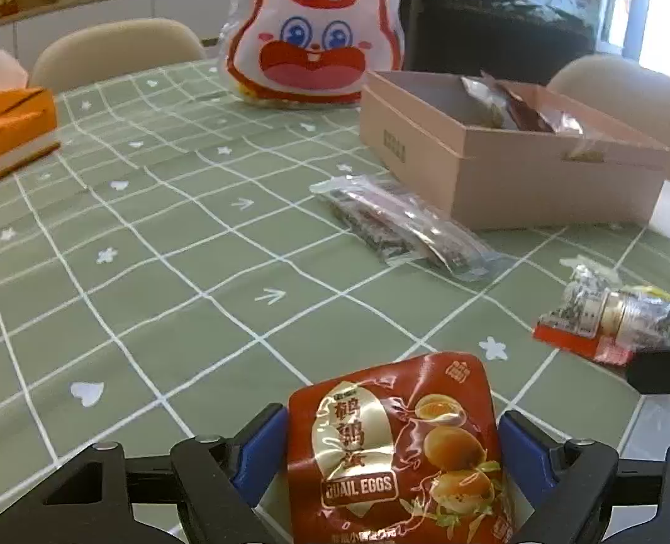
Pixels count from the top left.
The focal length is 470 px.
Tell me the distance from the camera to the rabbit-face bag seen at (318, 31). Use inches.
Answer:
20.2
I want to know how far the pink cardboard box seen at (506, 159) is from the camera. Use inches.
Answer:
11.3
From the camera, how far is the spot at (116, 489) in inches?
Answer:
3.0
